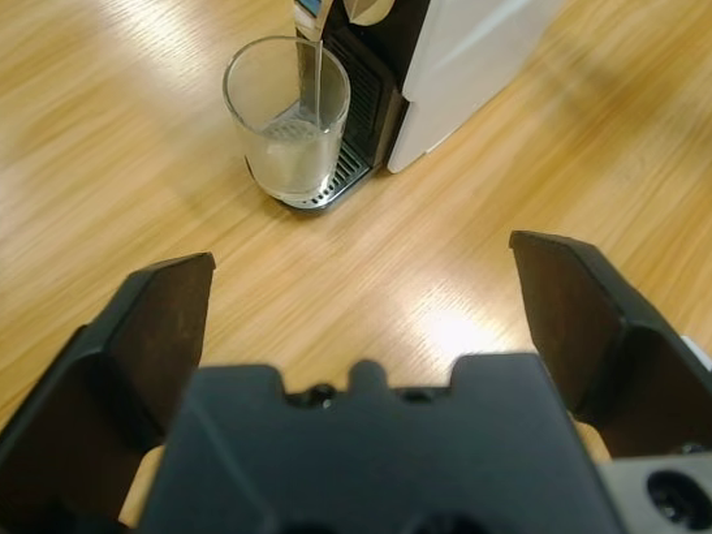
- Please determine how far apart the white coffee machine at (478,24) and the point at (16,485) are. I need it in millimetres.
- 265 millimetres
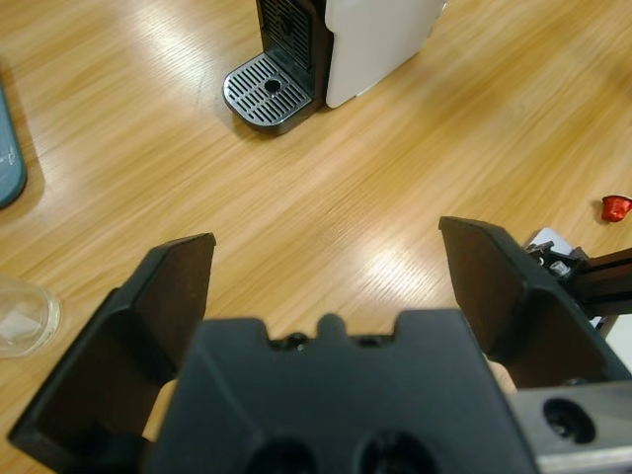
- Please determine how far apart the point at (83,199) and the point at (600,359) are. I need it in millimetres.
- 391 millimetres
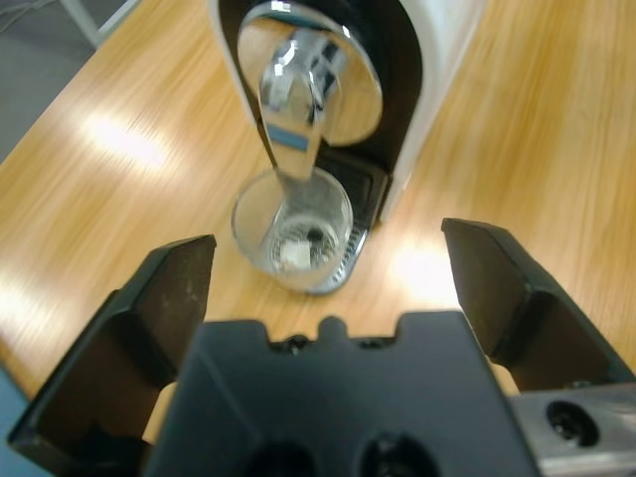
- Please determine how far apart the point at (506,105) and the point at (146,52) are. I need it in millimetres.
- 430 millimetres
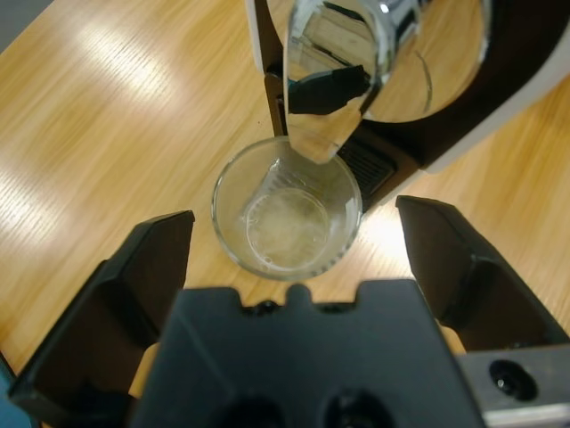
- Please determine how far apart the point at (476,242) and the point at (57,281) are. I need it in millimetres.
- 296 millimetres
